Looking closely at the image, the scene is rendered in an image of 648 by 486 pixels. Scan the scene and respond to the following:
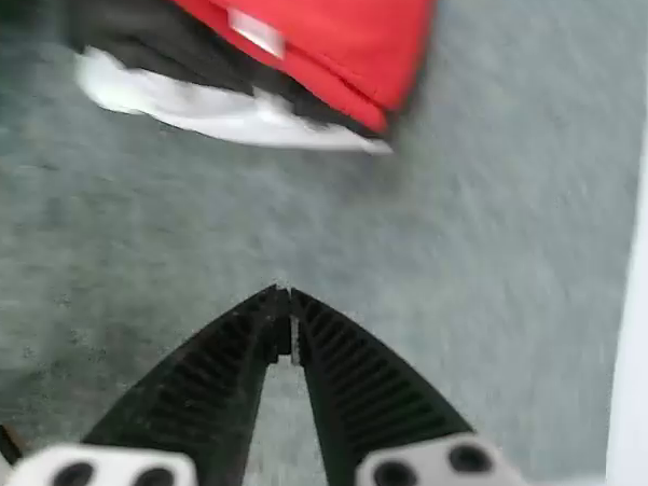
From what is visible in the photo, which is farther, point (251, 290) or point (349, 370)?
point (251, 290)

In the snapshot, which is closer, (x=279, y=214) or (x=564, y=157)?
(x=279, y=214)

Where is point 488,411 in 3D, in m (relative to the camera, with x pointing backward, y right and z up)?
(-0.363, 0.121, -0.123)

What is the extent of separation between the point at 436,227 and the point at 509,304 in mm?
89

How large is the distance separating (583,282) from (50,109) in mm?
383

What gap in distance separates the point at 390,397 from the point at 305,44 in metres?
0.146

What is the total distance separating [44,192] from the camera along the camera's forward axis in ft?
0.754

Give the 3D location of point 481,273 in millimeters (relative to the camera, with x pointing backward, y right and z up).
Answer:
(-347, 111, -21)

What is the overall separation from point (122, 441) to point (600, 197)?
0.404 m

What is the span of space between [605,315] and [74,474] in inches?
16.84

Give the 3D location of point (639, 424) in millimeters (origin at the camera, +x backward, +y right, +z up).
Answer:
(-415, 266, -153)

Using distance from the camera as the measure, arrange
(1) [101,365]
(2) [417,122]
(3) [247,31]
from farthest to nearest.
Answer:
(2) [417,122], (1) [101,365], (3) [247,31]

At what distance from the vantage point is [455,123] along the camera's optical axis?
32.5cm

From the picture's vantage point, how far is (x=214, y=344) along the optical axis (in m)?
0.109

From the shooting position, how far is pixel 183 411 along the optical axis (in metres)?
0.089

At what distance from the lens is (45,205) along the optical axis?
231 millimetres

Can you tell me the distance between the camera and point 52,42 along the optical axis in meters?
0.225

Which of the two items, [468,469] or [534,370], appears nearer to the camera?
[468,469]

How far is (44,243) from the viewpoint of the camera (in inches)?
9.13

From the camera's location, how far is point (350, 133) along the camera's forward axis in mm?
266

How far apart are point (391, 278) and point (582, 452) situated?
0.811 feet

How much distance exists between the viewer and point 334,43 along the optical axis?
0.644 feet

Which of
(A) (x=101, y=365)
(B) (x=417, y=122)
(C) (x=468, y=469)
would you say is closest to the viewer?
(C) (x=468, y=469)
